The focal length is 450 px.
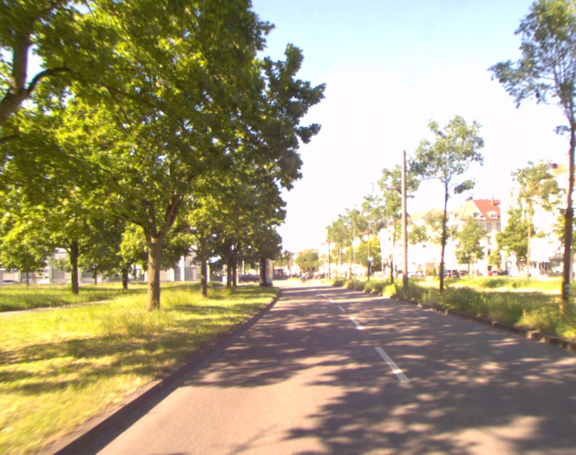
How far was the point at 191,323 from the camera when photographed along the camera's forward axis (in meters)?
14.2

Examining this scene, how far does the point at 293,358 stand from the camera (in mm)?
8677

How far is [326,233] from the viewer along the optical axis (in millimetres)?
60409

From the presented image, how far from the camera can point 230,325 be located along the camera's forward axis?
1337 cm

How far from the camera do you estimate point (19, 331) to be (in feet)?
43.0

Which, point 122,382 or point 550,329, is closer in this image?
point 122,382

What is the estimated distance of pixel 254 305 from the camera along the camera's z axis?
2059 cm

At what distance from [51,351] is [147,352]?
7.42ft

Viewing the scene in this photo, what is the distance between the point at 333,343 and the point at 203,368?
134 inches

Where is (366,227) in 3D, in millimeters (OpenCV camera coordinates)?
(7071, 28, 39580)

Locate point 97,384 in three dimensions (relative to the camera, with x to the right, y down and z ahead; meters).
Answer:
(-2.71, 2.27, 6.58)

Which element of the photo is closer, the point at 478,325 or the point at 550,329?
the point at 550,329

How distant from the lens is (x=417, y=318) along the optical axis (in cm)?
1470

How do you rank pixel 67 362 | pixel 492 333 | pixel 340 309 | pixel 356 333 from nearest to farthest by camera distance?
pixel 67 362
pixel 492 333
pixel 356 333
pixel 340 309

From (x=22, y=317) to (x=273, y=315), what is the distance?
29.8 feet

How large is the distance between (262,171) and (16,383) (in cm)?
1219

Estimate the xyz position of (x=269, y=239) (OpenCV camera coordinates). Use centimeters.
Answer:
(-121, 96, 3382)

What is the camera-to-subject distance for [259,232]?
3291cm

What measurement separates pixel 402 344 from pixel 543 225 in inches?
2965

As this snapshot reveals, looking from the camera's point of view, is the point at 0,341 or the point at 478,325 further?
the point at 478,325

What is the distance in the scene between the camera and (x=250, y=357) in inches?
350

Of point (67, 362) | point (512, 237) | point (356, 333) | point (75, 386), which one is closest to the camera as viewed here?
point (75, 386)

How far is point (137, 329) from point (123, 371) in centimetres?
385
